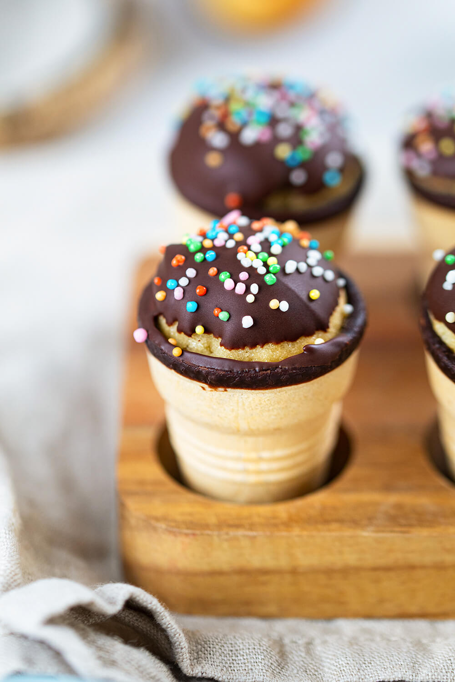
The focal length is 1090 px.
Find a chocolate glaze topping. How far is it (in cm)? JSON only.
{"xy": [257, 311], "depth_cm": 24.0}
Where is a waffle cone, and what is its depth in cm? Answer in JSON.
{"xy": [254, 434], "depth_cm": 24.9}
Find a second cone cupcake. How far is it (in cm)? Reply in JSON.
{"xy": [251, 356], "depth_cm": 24.0}
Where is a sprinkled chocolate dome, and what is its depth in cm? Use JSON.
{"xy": [265, 151], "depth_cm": 30.0}
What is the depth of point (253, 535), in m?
0.25
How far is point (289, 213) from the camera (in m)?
0.30
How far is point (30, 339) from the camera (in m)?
0.36
